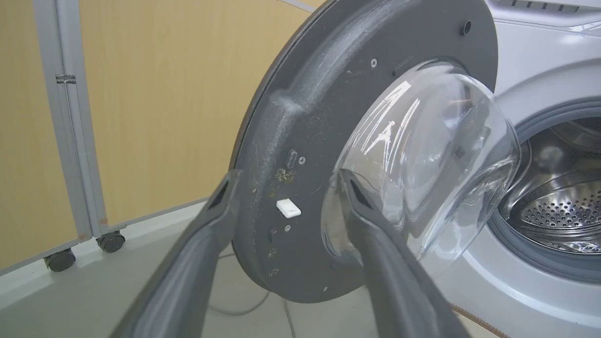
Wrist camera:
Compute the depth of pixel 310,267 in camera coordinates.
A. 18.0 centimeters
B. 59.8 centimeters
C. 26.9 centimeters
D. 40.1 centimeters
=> C
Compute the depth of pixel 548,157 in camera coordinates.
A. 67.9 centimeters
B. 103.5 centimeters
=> A
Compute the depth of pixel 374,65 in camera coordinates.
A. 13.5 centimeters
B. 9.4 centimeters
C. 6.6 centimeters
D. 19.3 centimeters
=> D
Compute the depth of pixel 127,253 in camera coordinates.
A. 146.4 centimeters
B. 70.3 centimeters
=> B
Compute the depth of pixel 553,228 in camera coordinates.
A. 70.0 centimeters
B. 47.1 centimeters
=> A
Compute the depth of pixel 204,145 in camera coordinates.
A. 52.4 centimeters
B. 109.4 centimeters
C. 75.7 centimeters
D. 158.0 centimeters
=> C
